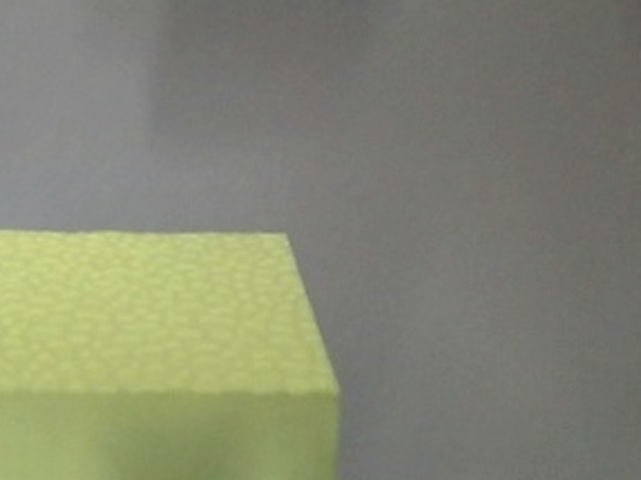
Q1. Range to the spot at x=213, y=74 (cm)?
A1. 28.2 cm.

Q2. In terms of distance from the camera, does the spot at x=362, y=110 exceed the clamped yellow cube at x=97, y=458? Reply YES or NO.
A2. YES.

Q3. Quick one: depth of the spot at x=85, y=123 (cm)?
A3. 28.1 cm.

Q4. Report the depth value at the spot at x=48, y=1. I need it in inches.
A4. 10.5 in.

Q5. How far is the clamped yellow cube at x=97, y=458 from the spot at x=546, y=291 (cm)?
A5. 24.4 cm.

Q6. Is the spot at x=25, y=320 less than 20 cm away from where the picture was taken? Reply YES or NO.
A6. YES.

